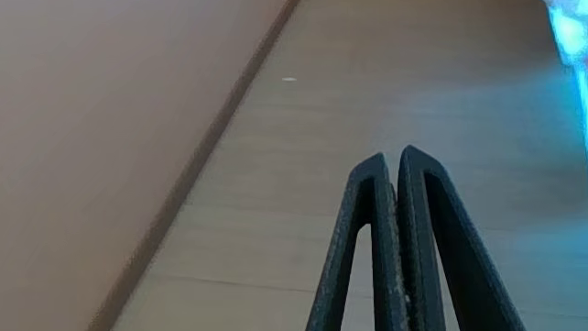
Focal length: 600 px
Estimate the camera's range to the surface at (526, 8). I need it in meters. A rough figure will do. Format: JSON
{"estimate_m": 1.89}

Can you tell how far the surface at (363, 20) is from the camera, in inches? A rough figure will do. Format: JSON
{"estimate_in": 75}

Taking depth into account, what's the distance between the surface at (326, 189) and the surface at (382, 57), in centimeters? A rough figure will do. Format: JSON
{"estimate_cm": 61}

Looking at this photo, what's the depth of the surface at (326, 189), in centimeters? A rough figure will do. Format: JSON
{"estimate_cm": 123}

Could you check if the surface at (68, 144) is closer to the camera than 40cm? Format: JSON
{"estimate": false}

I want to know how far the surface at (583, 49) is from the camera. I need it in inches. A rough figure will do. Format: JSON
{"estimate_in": 26}

